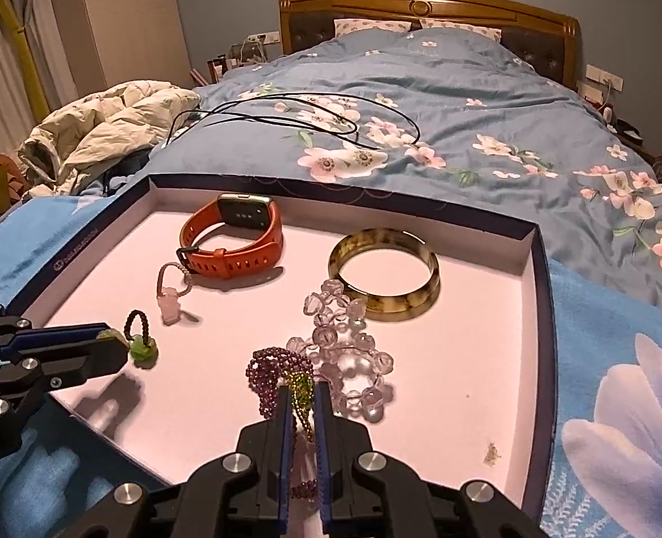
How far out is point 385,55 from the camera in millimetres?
1137

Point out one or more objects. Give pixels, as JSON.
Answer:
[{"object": "orange-strapped watch", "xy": [236, 244]}, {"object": "pink cord", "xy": [172, 309]}, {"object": "purple bead bracelet", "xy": [273, 366]}, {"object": "amber bangle", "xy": [384, 272]}, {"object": "black cable", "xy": [298, 116]}, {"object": "clear crystal bead bracelet", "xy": [347, 349]}]

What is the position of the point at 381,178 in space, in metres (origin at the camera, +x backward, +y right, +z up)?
(-0.502, 0.076, 0.134)

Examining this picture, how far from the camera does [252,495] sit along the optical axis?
6.6cm

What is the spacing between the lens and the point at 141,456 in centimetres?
12.1

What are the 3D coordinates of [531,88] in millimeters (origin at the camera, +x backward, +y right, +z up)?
(-942, 697, 638)

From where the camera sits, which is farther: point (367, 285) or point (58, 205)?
point (58, 205)

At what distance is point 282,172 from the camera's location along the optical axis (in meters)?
0.451

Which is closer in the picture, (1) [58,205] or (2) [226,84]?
(1) [58,205]

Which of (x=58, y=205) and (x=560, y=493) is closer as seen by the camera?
(x=560, y=493)

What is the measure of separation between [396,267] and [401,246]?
0.018m

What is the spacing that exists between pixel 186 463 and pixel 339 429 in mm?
77

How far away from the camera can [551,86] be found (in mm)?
1062

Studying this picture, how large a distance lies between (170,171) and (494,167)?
54.1 cm

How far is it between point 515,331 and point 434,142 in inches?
23.06

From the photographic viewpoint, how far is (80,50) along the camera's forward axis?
1.600 meters

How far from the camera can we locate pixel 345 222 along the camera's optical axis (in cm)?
22.3

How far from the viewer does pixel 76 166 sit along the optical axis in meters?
0.597
